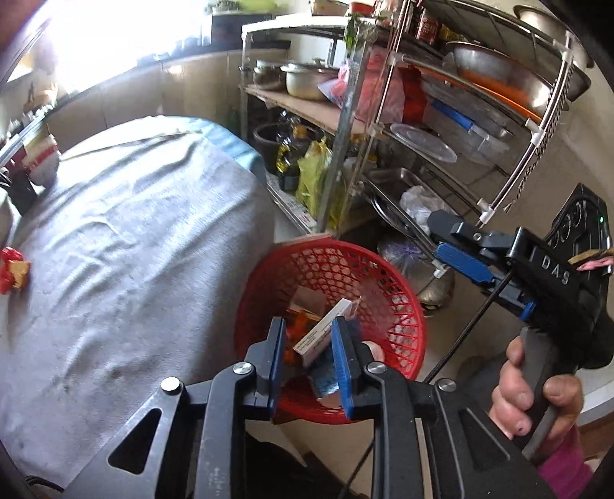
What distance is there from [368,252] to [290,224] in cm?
75.5

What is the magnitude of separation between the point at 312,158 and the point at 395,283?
54.9 cm

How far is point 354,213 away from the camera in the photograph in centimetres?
87.2

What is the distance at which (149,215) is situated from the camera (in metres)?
0.261

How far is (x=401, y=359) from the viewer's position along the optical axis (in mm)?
280

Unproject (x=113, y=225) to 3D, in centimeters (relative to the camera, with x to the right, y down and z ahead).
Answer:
(-26.9, -5.4, 24.4)

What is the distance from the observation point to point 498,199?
1.005 ft

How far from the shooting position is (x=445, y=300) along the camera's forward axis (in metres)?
0.708

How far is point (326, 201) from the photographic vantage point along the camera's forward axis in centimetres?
66.9

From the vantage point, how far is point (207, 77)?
1.042 metres

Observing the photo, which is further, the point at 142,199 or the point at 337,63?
the point at 337,63

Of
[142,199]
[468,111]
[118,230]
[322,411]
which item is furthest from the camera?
[468,111]

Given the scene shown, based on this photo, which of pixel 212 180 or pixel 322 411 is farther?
pixel 212 180

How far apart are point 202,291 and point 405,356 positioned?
25.9 cm

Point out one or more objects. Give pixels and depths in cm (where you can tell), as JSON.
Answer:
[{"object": "red mesh basket", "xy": [399, 307]}, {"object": "white carton", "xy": [326, 326]}, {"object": "metal rack", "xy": [384, 127], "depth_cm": 46.1}]

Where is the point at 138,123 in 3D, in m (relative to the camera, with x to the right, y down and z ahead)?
(-0.487, -0.405, 0.461)

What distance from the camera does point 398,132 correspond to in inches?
17.28

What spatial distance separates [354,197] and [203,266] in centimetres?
52.6
